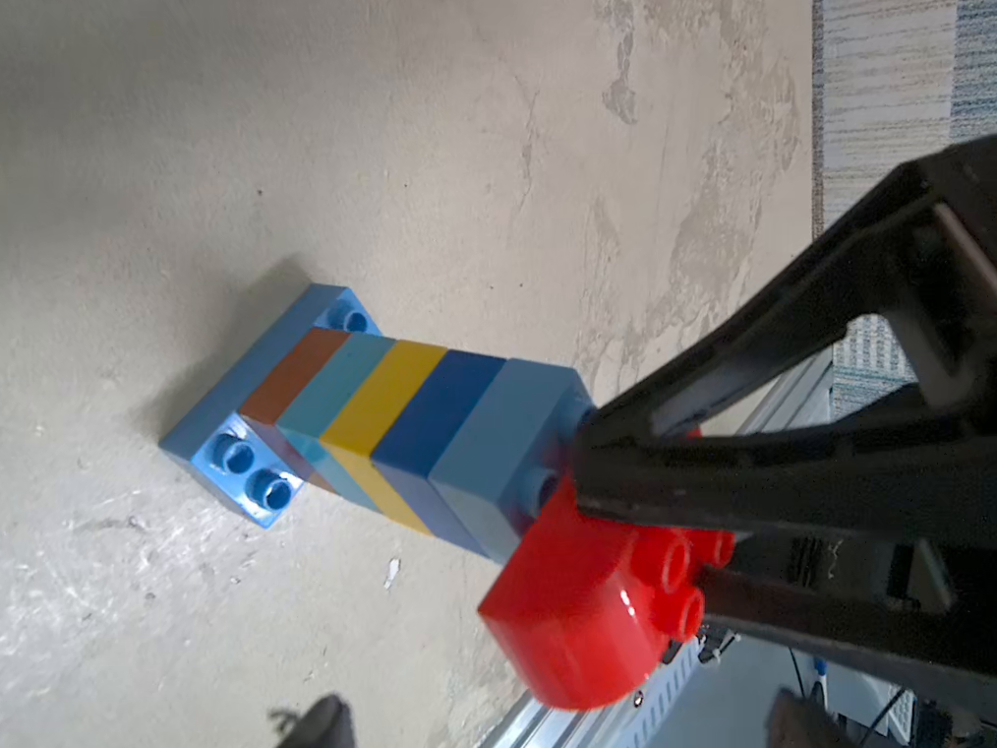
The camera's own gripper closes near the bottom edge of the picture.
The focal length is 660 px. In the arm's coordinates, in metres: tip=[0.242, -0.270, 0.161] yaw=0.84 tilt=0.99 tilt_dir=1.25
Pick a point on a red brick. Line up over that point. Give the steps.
Red brick: at (581, 611)
Spot straight below the gripper: (144, 518)
Error right in the picture ≈ 0.012 m
Error up in the picture ≈ 0.009 m, ignoring height (the point only appears below the landing spot because of the viewpoint)
Picture right, in the arm's axes = (cos(yaw), sin(yaw)) = (cos(0.84), sin(0.84)) = (0.667, 0.745)
Picture up, in the arm's axes = (-sin(yaw), cos(yaw)) = (-0.745, 0.667)
Move = error right × picture right + error up × picture up = 0.012 × (0.667, 0.745) + 0.009 × (-0.745, 0.667) = (0.001, 0.015) m
Goal = tip + move = (0.242, -0.270) + (0.001, 0.015) = (0.243, -0.255) m
Distance to move = √(0.001² + 0.015²) = 0.015 m
Lined up before moving (within 0.02 m)? 0.015 < 0.02, so yes
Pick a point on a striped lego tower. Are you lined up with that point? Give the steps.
Striped lego tower: at (398, 428)
Spot straight below the gripper: (144, 518)
Error right in the picture ≈ 0.025 m
Error up in the picture ≈ 0.028 m
Picture right, in the arm's axes = (cos(yaw), sin(yaw)) = (cos(0.84), sin(0.84)) = (0.667, 0.745)
Picture up, in the arm's axes = (-sin(yaw), cos(yaw)) = (-0.745, 0.667)
Move = error right × picture right + error up × picture up = 0.025 × (0.667, 0.745) + 0.028 × (-0.745, 0.667) = (-0.004, 0.037) m
Goal = tip + move = (0.242, -0.270) + (-0.004, 0.037) = (0.238, -0.233) m
Distance to move = √((-0.004)² + 0.037²) = 0.037 m
Lined up (within 0.02 m)? 0.037 ≥ 0.02, so no
